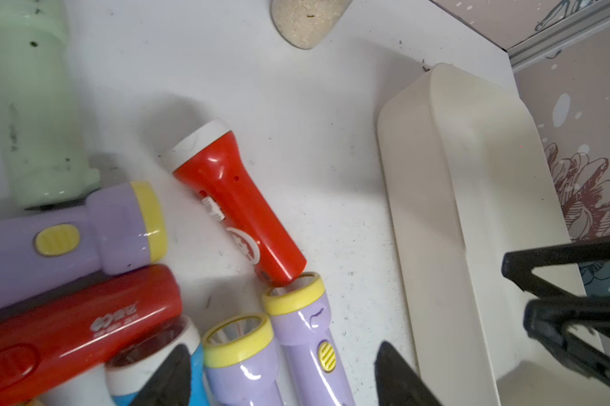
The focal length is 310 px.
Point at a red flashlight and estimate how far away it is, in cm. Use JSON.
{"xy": [203, 161], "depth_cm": 18.8}
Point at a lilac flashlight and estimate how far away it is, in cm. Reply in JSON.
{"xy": [297, 304], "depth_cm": 19.9}
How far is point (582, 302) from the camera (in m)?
0.132
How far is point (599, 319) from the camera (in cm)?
12.9
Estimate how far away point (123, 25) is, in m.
0.224
